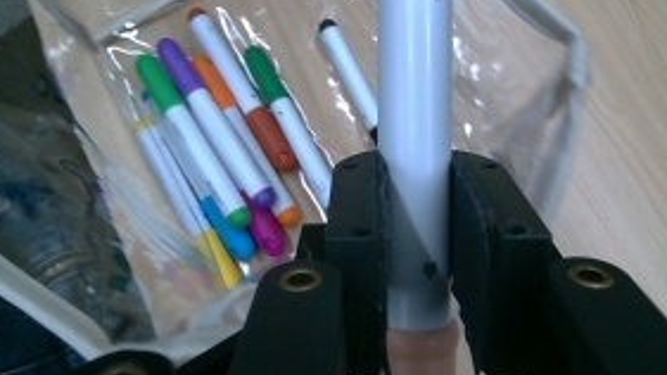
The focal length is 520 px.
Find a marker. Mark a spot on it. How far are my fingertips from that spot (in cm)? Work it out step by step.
Where the fingertips would meet: pixel (412, 186), depth ~ 11.2 cm
Marker: pixel (416, 72), depth ~ 10.5 cm
Forward = object depth - fingertip depth = 10.5 - 11.2 = -0.7 cm
Right of the fingertips ~ 0.0 cm
Down from the fingertips ~ -2.4 cm
Straight-line distance = sqrt(forward**2 + right**2 + down**2) = sqrt((-0.7)**2 + 0.0**2 + (-2.4)**2) = 2.5 cm
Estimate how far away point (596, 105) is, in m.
0.38
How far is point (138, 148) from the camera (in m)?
0.35
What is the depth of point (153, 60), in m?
0.35
